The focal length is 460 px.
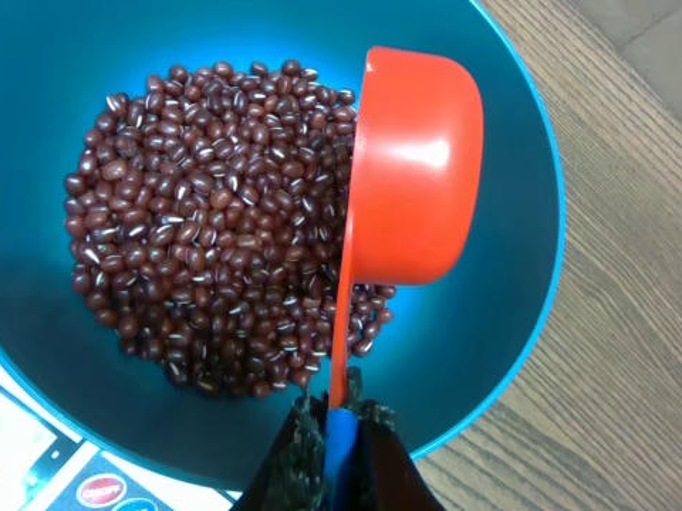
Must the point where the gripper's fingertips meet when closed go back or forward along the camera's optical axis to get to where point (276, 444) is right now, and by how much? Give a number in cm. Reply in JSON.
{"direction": "back", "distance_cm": 2.5}

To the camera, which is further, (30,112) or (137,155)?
(137,155)

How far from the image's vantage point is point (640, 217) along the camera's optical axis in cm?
29.9

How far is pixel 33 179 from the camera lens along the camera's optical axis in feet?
0.432

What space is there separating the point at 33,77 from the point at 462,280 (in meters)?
0.148

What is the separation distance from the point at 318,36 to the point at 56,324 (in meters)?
0.133

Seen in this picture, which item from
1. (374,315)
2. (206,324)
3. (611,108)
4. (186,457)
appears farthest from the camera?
(611,108)

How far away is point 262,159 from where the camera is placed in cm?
16.8

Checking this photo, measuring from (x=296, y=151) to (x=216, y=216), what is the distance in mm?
42

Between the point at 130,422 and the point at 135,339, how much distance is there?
39 millimetres

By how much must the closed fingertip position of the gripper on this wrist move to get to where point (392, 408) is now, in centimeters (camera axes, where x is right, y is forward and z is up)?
(1.4, 4.6, -1.2)

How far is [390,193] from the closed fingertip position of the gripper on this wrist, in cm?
4.9

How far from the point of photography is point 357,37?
0.574 feet

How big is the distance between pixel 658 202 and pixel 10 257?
357 millimetres

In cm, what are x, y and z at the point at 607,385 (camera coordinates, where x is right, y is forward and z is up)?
(15.5, 26.3, -7.6)

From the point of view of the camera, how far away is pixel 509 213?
160 millimetres

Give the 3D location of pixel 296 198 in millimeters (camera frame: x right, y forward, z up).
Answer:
(-16, 172, 21)

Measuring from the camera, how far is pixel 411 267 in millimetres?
109

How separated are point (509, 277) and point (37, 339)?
135 millimetres

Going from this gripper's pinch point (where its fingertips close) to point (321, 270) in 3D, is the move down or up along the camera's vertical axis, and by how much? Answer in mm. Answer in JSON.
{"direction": "up", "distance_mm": 29}

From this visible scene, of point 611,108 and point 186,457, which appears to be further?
point 611,108

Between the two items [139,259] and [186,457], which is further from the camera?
[139,259]

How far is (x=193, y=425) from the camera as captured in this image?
12.8cm

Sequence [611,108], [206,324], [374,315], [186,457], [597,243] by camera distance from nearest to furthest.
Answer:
[186,457] → [206,324] → [374,315] → [597,243] → [611,108]

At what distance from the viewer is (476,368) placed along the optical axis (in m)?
0.137

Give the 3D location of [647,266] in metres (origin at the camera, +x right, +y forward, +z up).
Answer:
(0.198, 0.292, -0.007)

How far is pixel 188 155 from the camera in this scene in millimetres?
162
